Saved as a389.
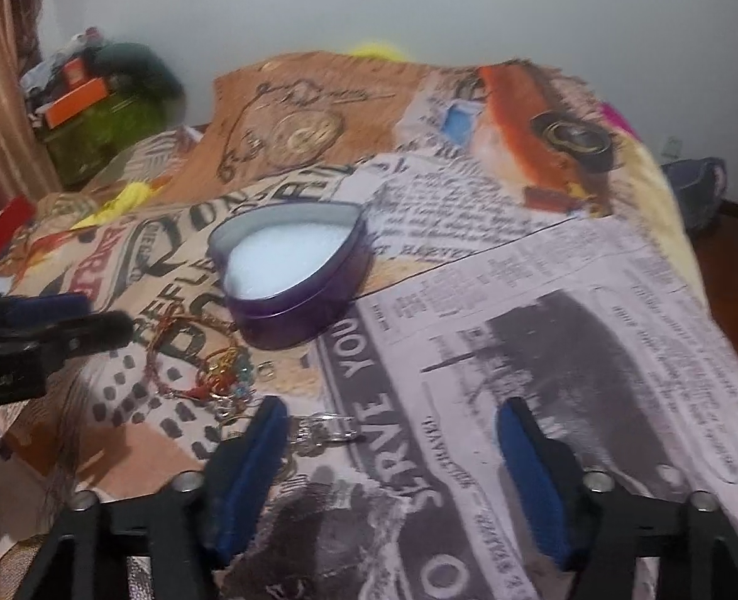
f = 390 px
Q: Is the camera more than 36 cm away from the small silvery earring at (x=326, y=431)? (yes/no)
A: No
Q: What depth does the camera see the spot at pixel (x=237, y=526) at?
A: 7 cm
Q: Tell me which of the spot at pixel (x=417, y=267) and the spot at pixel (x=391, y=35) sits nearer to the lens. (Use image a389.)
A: The spot at pixel (x=417, y=267)
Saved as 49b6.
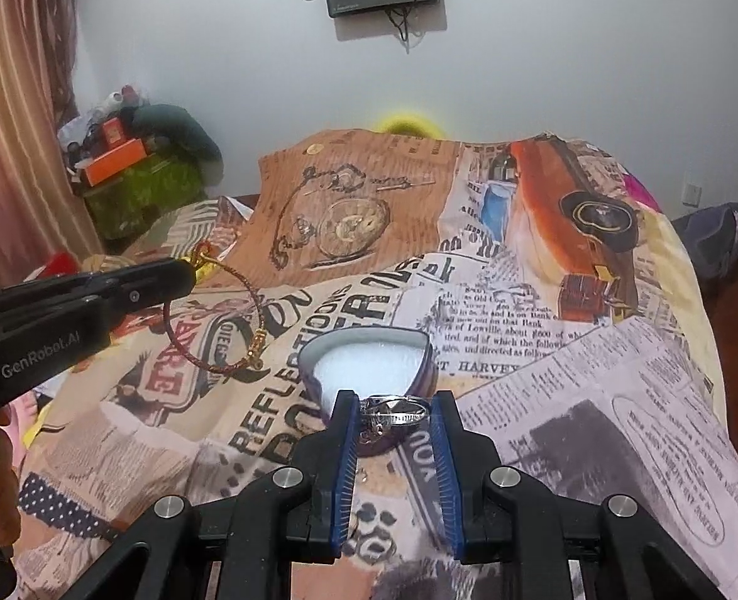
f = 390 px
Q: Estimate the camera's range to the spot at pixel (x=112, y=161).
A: 127 cm
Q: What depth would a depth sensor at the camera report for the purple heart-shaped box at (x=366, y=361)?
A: 29 cm
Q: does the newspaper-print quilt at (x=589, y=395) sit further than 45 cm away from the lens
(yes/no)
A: No
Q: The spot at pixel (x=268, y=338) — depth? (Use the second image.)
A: 39 cm
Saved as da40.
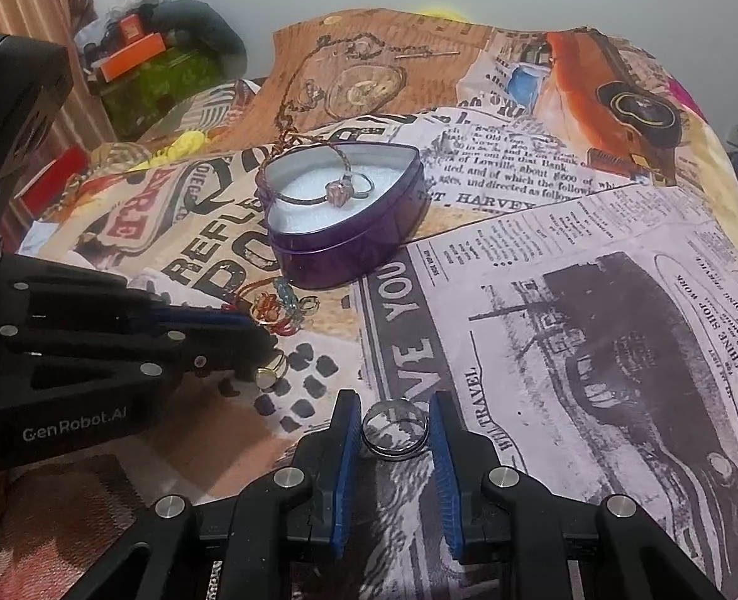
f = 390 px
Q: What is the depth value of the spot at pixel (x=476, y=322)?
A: 16 cm
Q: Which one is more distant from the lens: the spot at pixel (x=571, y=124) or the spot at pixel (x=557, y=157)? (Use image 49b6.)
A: The spot at pixel (x=571, y=124)
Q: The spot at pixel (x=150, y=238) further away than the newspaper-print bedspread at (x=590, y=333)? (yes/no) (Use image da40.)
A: Yes
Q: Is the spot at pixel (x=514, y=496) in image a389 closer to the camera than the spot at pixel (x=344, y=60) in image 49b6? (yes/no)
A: Yes
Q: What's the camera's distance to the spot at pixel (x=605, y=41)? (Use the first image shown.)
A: 96 cm
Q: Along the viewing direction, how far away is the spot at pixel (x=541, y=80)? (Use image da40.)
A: 49 cm
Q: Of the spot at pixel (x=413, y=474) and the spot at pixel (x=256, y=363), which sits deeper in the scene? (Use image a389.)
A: The spot at pixel (x=256, y=363)
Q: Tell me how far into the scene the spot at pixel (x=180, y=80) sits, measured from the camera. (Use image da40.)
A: 133 cm
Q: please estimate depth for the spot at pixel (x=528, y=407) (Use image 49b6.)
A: 25 cm
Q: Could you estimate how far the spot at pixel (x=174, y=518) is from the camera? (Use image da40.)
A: 6 cm
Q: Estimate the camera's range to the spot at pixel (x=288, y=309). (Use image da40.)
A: 19 cm
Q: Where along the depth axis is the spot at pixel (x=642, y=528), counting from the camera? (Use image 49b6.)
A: 5 cm
